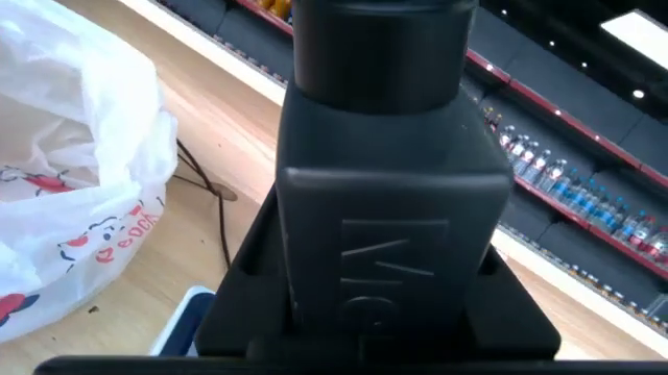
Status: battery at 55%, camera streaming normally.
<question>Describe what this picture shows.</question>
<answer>A black gripper device fills the middle of a tilted view of a light wooden counter with a printed white bag on it, and shelves of bottled drinks stand in the background.</answer>
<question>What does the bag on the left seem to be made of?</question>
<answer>It seems to be made of thin plastic.</answer>
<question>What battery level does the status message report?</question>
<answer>55%</answer>
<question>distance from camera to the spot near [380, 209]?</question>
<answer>Somewhere near 5.3 centimetres.</answer>
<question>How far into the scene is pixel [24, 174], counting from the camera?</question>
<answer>30.2 centimetres, roughly.</answer>
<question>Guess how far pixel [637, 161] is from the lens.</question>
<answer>Around 158.0 centimetres.</answer>
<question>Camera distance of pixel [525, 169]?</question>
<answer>Around 170.5 centimetres.</answer>
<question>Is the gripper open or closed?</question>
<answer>It can't be clearly told from this view.</answer>
